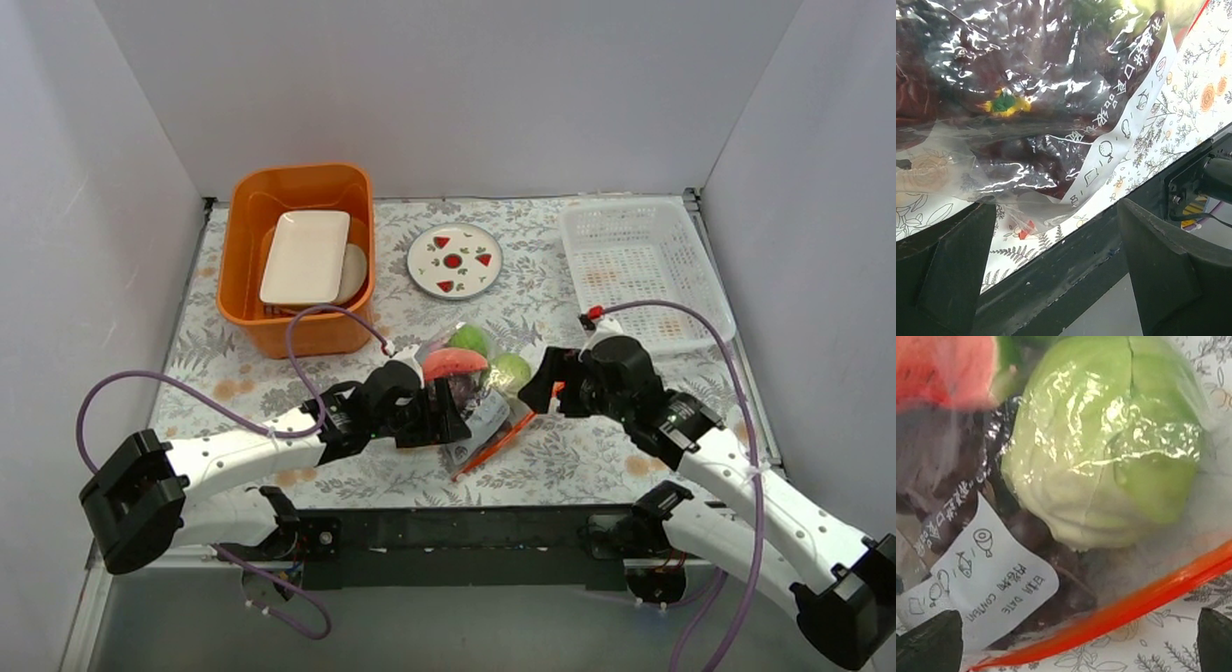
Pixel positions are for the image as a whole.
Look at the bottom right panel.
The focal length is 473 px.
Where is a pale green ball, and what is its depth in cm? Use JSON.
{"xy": [1101, 446], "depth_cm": 17.9}
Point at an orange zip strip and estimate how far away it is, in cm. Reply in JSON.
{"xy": [1178, 581], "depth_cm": 21.0}
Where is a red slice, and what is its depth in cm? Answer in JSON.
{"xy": [921, 358], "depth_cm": 23.8}
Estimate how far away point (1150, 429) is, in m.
0.176
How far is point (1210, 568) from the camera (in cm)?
19.9
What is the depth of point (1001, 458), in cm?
20.1
